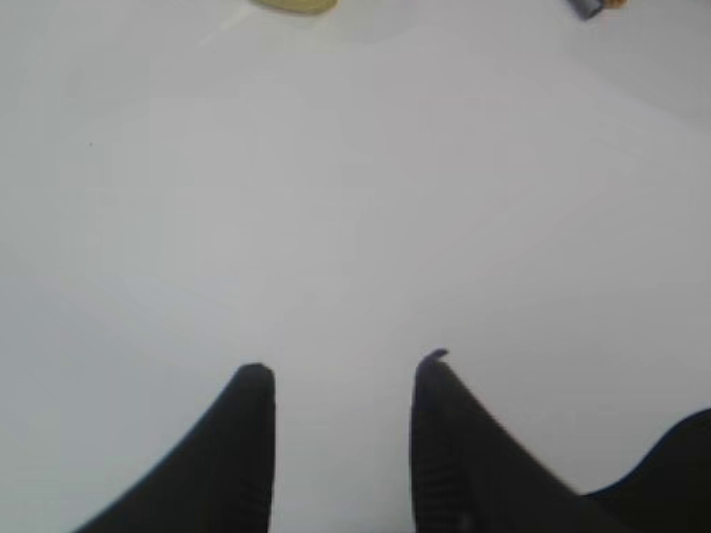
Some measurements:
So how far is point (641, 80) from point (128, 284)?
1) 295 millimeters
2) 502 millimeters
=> 1) 295 millimeters
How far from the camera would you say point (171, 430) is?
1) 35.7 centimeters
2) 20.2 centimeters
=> 1) 35.7 centimeters
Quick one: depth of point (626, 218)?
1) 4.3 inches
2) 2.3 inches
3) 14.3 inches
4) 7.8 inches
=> 3) 14.3 inches
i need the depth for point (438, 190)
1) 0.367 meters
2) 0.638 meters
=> 1) 0.367 meters
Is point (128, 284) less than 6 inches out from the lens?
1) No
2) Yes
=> 1) No
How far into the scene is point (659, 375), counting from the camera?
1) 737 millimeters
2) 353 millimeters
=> 2) 353 millimeters
